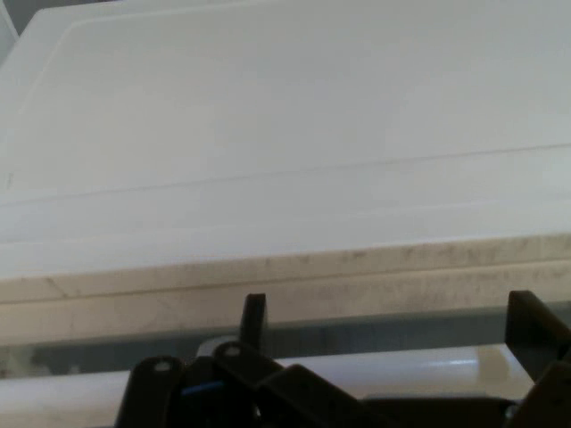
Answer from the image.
Input: Depth of the spot at pixel (383,259) from the viewer in mm? Just the number.
Output: 243
Input: what depth is the spot at pixel (170,253) at
Answer in mm. Just the number.
Output: 250
Input: At what distance from the camera does the spot at pixel (90,321) appear in mm? Just the number.
Output: 266
Input: Need depth of the spot at pixel (19,323) from the camera. Answer in mm. Just the number.
Output: 266
Input: If I'm looking through this camera, how far away is the spot at pixel (279,283) in mm? Just the number.
Output: 252
Input: What is the distance between the camera and the spot at pixel (442,212) in mm? Just the number.
Output: 251
